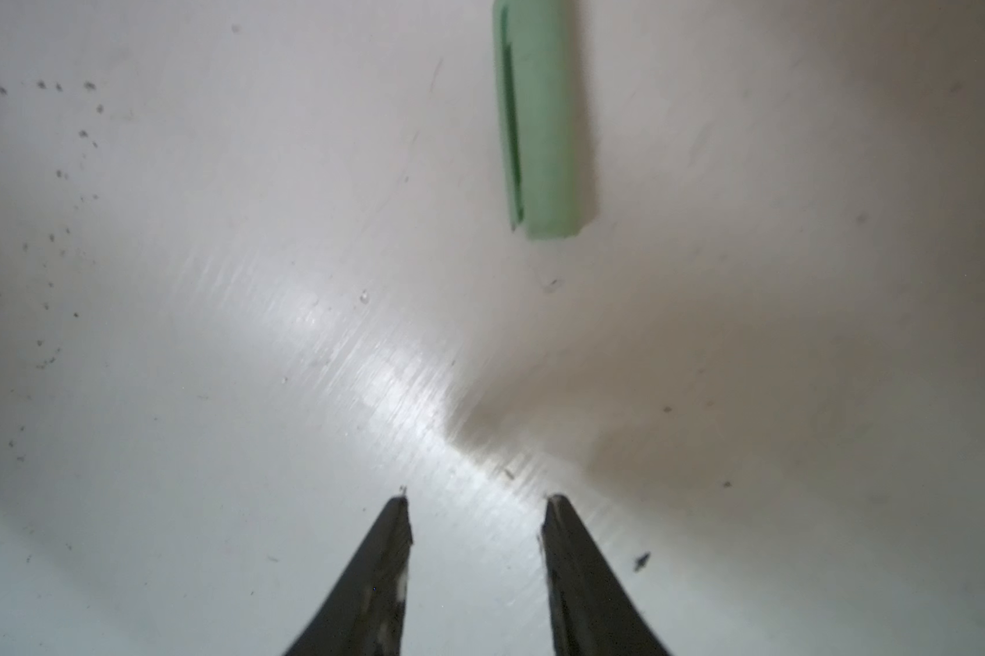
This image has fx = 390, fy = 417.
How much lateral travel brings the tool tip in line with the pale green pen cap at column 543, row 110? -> Laterally, the pale green pen cap at column 543, row 110 lies away from the gripper tips by 0.017 m right.
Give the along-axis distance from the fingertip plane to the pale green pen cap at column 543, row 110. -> The forward distance from the fingertips along the gripper's pointing direction to the pale green pen cap at column 543, row 110 is 0.039 m.
